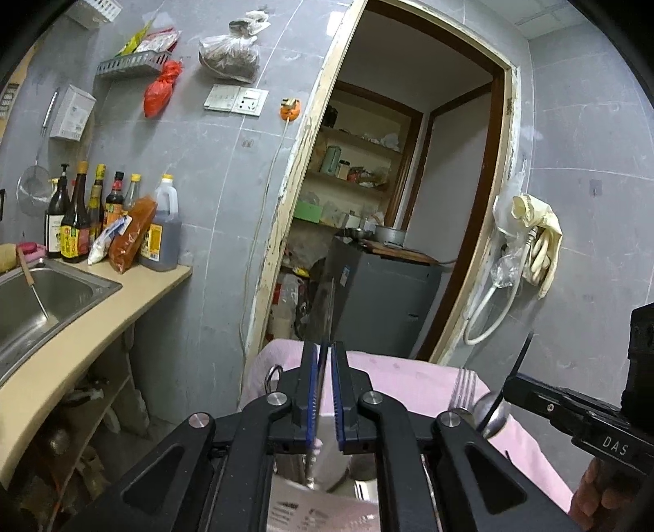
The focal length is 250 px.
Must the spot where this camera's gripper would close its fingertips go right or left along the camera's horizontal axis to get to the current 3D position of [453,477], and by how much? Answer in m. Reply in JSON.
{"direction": "right", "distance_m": 0.033}

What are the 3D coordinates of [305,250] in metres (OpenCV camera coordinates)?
(-0.145, -0.281, 2.000)

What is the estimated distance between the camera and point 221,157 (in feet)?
1.892

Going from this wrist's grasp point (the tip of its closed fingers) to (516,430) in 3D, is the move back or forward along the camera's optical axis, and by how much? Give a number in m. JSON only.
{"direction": "forward", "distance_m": 0.196}

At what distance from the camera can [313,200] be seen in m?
1.876

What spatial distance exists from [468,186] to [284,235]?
1.052 meters

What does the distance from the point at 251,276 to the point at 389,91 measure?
1.917 meters

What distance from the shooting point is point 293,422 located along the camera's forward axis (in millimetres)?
72

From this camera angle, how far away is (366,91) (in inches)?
61.11

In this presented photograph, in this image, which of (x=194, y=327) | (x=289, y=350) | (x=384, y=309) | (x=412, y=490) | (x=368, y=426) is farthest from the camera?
(x=384, y=309)

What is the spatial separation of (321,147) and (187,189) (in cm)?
146.7

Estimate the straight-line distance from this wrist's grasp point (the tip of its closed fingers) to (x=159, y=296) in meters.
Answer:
0.495

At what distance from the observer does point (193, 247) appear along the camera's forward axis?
0.643 metres

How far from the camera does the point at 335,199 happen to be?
1.948 metres

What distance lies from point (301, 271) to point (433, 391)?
1541 millimetres

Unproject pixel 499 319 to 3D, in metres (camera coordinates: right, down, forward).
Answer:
(0.623, 0.121, 0.728)

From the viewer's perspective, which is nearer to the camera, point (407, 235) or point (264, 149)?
point (264, 149)

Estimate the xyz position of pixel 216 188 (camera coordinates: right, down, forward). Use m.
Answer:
(-0.292, -0.262, 0.603)

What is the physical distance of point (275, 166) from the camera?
0.610 meters

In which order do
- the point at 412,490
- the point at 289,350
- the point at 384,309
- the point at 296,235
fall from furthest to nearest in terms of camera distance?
the point at 296,235, the point at 384,309, the point at 289,350, the point at 412,490

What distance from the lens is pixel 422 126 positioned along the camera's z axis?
1652mm

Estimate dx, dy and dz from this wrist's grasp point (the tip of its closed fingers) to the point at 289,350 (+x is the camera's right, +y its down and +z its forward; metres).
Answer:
(-0.059, 0.078, 0.299)

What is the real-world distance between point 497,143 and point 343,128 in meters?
1.373

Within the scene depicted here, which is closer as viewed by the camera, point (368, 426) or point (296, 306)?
point (368, 426)

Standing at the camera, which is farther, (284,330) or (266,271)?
(284,330)

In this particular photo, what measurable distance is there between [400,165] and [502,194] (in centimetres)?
131.1

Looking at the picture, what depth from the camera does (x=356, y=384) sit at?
87mm
